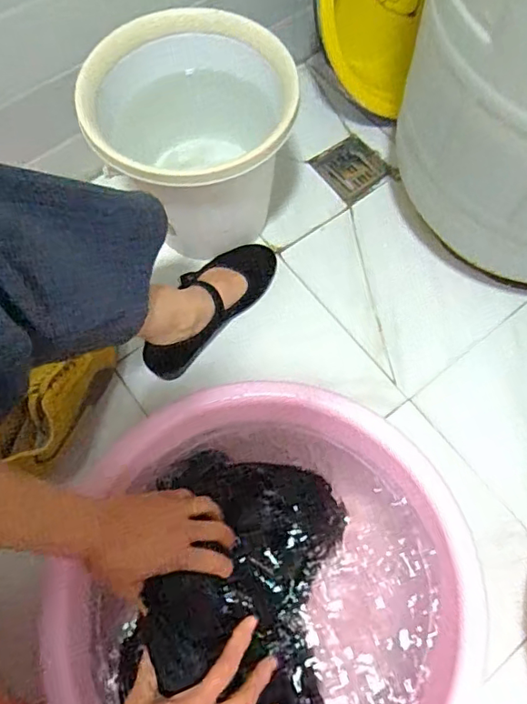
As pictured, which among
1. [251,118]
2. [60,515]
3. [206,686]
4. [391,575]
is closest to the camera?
[60,515]

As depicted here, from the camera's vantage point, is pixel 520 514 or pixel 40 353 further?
pixel 520 514

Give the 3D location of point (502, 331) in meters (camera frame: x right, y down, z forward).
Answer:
(0.347, -0.030, 0.762)

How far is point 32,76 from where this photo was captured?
68.9 centimetres

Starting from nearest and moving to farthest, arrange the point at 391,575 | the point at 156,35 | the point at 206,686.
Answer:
1. the point at 206,686
2. the point at 391,575
3. the point at 156,35

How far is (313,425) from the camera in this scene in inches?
23.94

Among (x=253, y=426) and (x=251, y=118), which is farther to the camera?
(x=251, y=118)

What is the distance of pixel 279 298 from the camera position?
792mm

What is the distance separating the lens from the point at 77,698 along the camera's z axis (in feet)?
1.645

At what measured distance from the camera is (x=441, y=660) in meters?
0.536

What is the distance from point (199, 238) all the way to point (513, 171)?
42.1 cm

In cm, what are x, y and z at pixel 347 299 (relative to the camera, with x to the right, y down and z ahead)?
(12.7, -7.9, 79.4)

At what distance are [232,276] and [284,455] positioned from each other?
0.267 meters

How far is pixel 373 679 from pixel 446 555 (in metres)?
0.142

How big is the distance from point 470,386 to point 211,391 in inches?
14.83

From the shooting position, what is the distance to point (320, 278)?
804mm

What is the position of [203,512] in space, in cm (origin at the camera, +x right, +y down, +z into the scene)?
(-6.1, 16.3, 55.0)

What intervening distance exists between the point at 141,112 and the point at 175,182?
0.731 ft

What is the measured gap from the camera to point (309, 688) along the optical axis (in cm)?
54.5

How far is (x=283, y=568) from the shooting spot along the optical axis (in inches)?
22.75

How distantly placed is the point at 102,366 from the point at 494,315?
1.851ft

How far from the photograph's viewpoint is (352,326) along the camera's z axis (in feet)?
2.555

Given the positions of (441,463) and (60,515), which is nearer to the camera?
(60,515)
